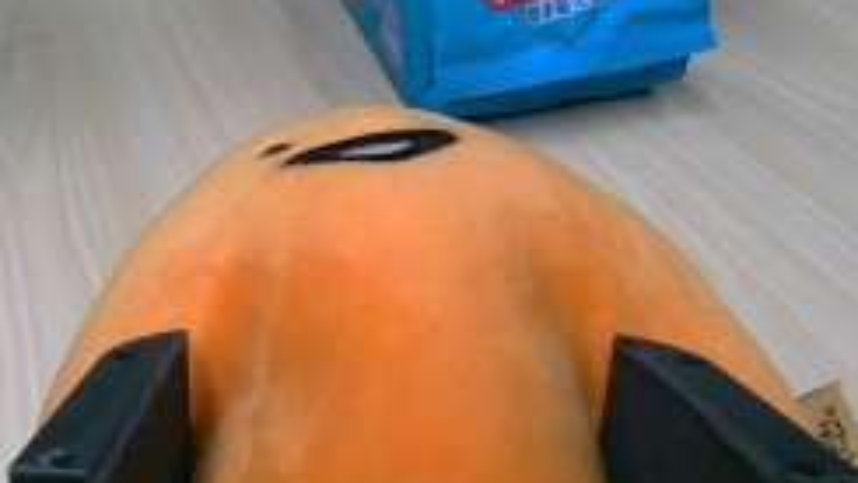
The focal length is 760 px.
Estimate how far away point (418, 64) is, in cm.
27.7
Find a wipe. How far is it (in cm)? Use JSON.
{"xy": [527, 8], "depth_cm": 27.0}
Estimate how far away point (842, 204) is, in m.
0.257
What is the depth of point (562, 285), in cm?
9.9
